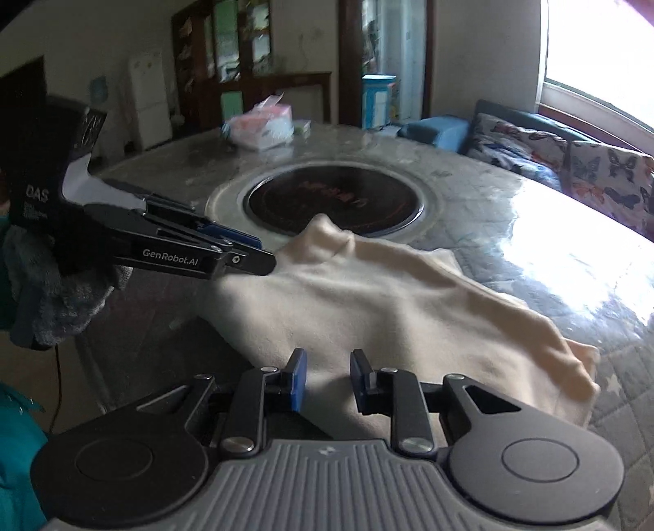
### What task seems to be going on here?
Someone seems to be using two hand-held grippers to handle or fold a cream piece of clothing on a table.

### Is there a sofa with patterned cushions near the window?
Yes, a blue sofa with patterned cushions is near the window.

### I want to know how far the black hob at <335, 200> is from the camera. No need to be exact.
~385 mm

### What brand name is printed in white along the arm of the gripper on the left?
GenRobot

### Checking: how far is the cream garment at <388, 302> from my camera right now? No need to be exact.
~197 mm

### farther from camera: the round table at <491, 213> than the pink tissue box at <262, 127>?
no

